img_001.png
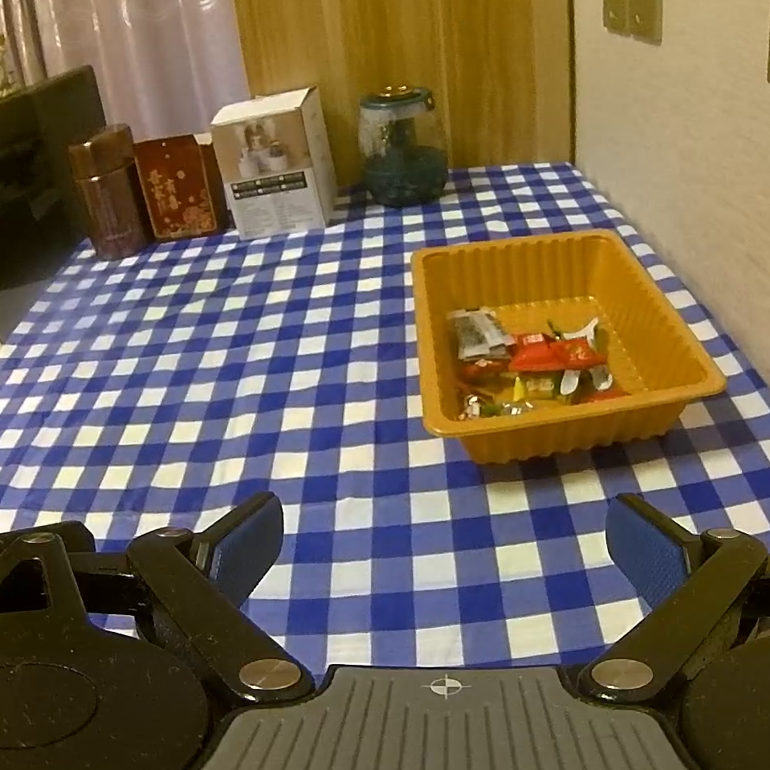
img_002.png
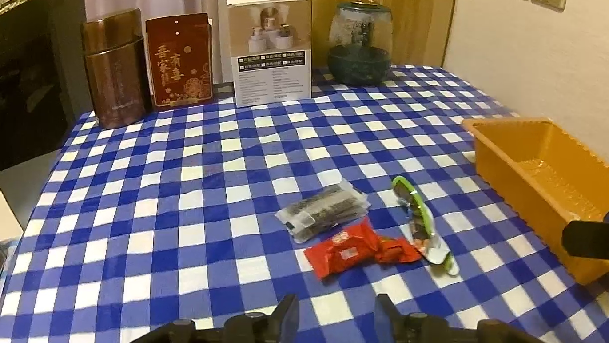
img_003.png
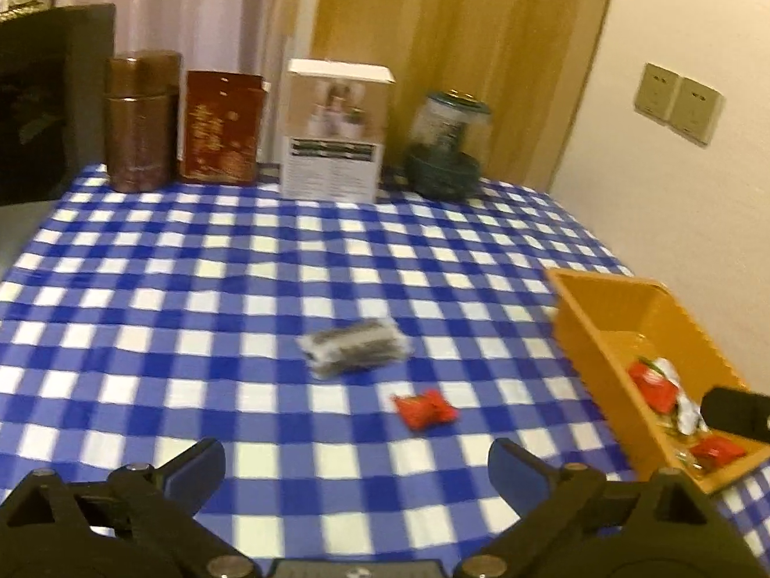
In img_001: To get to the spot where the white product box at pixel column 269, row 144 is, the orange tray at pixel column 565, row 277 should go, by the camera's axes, 14.3 in left, 8.1 in up and 5.4 in forward.
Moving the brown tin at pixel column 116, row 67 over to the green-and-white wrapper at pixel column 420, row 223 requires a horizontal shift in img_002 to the right.
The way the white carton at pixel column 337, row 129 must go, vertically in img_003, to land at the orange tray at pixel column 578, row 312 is down.
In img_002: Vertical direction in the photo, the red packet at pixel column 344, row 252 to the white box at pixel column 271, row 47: up.
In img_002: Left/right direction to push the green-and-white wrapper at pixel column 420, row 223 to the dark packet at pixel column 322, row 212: left.
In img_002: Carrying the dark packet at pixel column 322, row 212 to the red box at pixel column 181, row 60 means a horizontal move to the left in the frame.
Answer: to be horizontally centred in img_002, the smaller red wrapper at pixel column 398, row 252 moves left.
